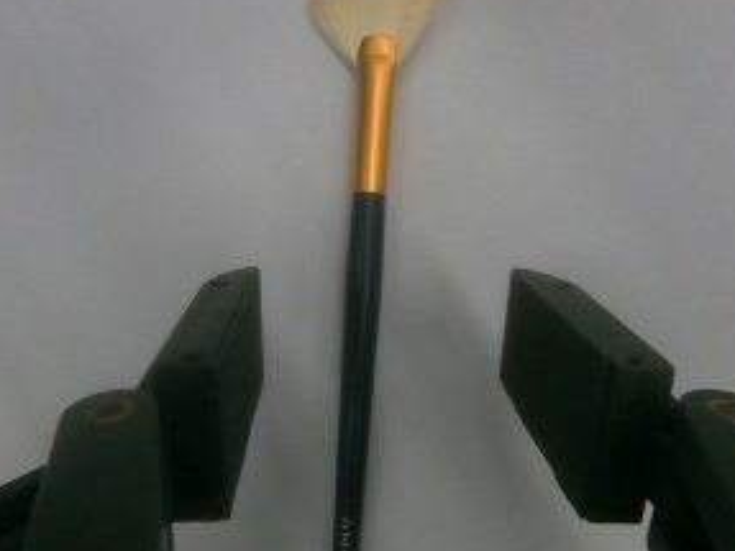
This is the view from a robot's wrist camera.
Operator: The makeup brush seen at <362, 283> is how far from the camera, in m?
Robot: About 0.124m.
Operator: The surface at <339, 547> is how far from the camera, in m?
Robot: About 0.124m.
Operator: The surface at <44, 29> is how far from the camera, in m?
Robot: About 0.126m.
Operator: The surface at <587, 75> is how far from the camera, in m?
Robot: About 0.133m.
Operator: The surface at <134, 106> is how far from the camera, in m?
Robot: About 0.127m.
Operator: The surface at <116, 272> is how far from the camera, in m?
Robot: About 0.126m.
